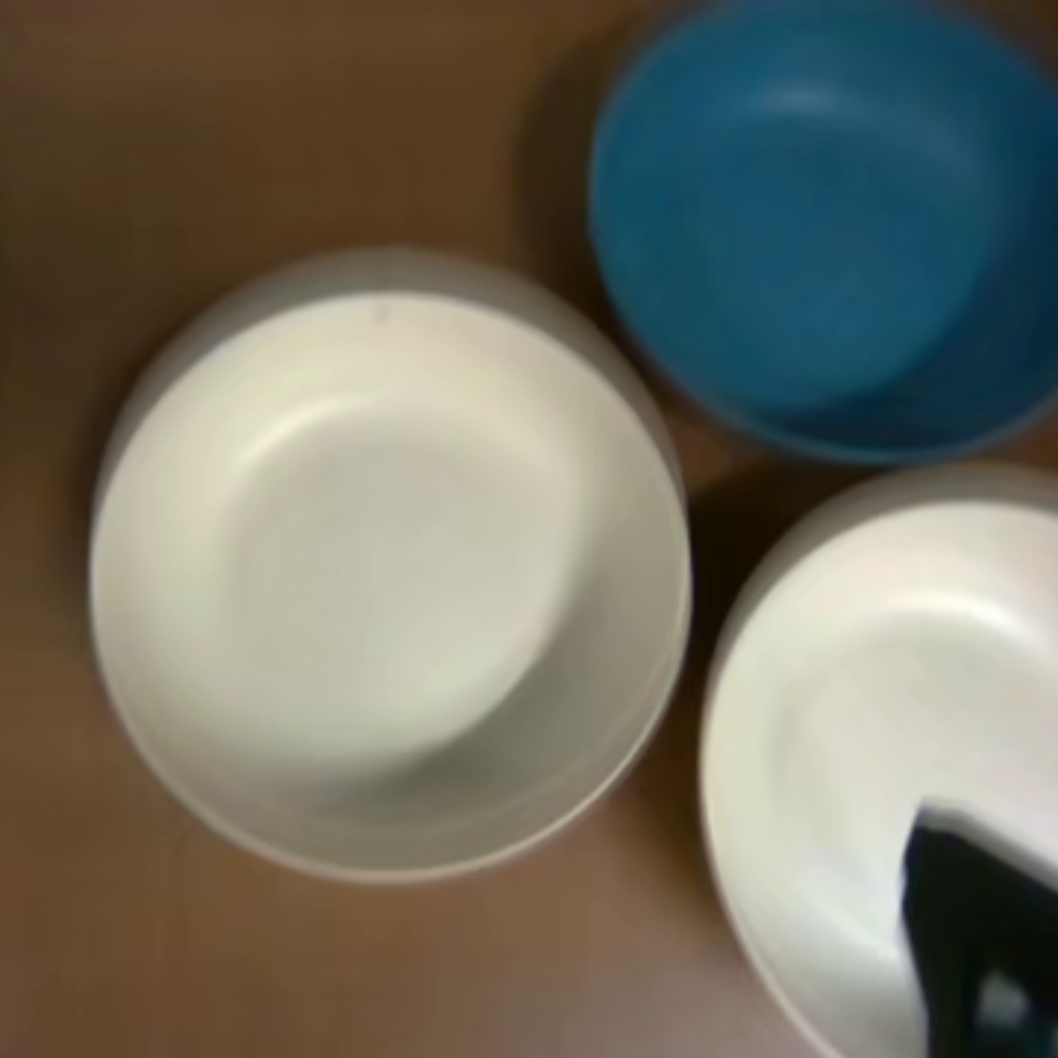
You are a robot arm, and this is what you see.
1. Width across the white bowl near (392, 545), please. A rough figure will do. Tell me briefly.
I'd put it at 0.20 meters.
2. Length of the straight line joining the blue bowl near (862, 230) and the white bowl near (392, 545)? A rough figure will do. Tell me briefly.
Straight line: 0.25 meters.
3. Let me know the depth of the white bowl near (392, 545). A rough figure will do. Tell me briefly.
0.38 meters from the camera.
